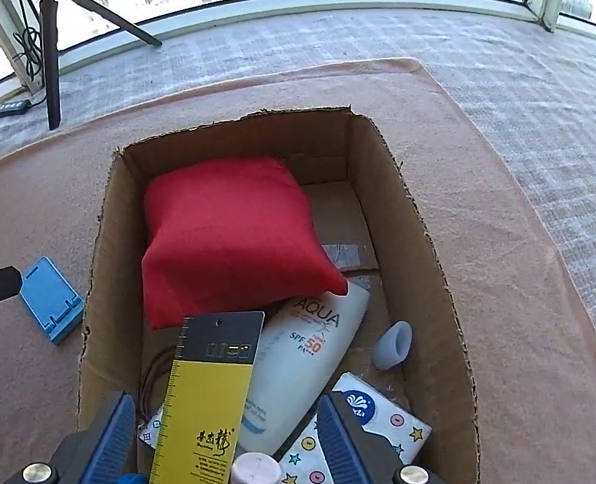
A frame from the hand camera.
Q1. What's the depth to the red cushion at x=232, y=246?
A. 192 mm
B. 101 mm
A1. A.

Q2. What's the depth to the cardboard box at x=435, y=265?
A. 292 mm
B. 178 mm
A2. B.

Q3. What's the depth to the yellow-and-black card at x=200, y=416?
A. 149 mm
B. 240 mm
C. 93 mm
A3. A.

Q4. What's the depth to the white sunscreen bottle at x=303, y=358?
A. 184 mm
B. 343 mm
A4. A.

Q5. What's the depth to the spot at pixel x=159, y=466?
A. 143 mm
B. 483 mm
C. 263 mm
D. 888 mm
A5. A.

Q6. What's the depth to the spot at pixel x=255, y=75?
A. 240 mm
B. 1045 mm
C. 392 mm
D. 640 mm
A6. C.

